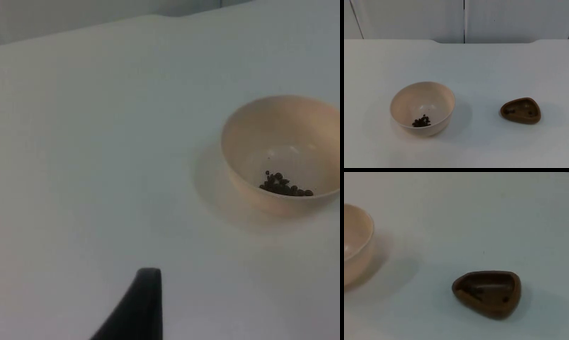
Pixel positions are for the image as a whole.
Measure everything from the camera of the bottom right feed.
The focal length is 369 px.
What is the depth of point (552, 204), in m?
0.65
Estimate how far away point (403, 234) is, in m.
0.61
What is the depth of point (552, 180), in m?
0.70
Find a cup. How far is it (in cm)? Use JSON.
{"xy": [487, 293], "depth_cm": 51.1}
